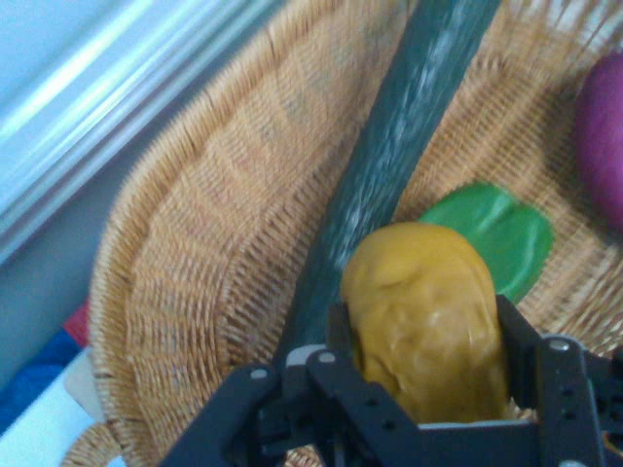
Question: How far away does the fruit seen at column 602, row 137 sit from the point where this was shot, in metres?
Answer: 0.320m

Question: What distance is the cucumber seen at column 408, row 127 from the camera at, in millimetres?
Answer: 293mm

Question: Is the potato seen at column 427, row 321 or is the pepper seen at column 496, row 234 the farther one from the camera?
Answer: the pepper

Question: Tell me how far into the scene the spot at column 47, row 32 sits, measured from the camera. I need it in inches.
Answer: 15.9in

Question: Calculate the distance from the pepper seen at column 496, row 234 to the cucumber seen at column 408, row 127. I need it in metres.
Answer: 0.068m

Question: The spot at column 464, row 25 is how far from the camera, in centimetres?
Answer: 28.7cm

